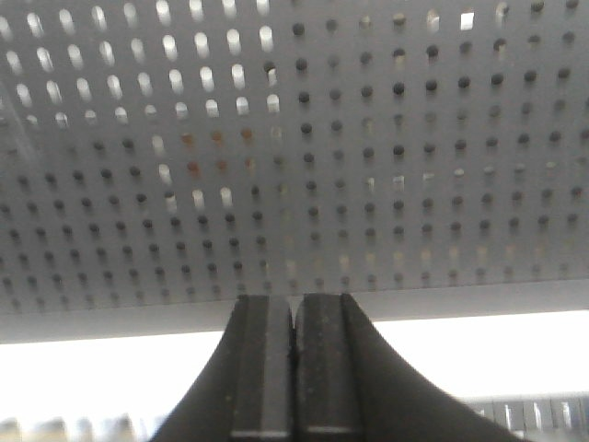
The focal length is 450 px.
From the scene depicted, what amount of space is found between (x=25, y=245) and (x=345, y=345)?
25.3cm

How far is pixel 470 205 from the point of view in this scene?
0.839 feet

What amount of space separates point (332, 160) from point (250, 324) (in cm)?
16.3

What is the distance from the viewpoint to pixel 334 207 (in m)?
0.258

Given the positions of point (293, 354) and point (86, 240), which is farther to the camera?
point (86, 240)

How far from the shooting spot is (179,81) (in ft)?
0.768

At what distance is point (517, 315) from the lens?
10.96 inches

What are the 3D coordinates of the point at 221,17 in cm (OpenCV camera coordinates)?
(-3.5, -9.2, 22.3)

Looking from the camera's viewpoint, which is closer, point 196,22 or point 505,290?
point 196,22

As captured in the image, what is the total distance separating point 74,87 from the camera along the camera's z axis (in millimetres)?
237

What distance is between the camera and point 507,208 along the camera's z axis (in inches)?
10.08

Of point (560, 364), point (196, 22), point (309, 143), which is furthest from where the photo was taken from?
point (560, 364)

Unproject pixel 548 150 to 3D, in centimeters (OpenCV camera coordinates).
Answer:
(13.4, -3.0, 24.3)

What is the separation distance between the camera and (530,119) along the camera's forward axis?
0.237 meters

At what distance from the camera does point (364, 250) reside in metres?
0.268

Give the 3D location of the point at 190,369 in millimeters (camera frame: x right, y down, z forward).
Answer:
(-65, 103, 289)

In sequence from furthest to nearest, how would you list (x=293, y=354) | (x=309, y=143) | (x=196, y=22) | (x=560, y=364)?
(x=560, y=364) > (x=309, y=143) > (x=196, y=22) > (x=293, y=354)

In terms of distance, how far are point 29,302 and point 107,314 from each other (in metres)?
0.048

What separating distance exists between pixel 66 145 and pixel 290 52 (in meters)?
0.131

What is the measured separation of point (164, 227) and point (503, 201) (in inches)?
7.61

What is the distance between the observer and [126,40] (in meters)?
0.227

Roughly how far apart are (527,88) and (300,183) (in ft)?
0.410
